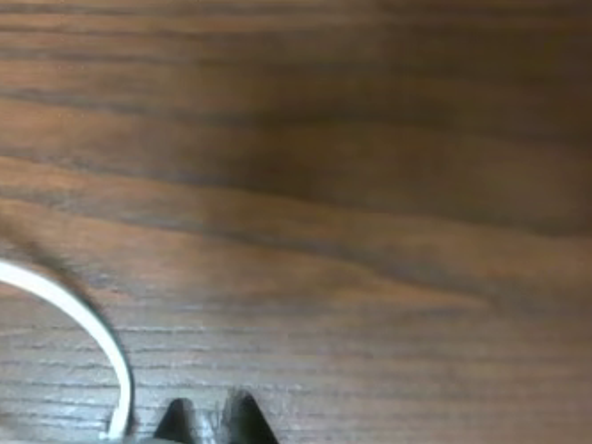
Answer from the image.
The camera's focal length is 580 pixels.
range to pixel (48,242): 161 mm.
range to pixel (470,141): 173 mm.
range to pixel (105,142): 164 mm.
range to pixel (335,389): 167 mm.
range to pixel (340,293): 168 mm.
